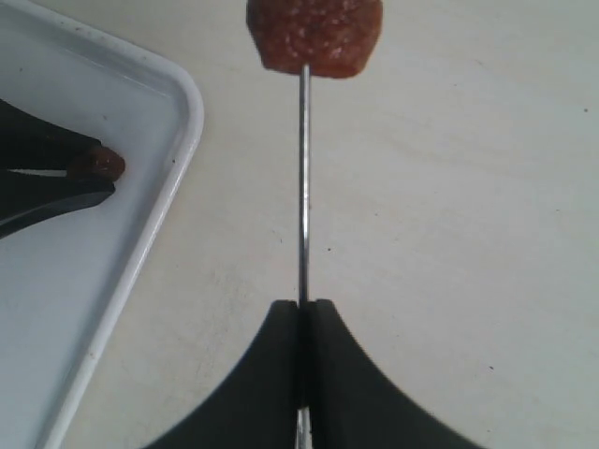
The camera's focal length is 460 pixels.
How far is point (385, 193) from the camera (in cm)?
19.3
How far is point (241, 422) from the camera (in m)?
0.07
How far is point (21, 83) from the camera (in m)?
0.26
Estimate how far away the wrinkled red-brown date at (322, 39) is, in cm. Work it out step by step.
True size ≈ 2.7 cm
Endpoints: (254, 39), (376, 39)
Size in pixels = 376 - 254 = 122 px
Depth = focal length × true size / size in pixels = 460 × 2.7 / 122 = 10.2 cm
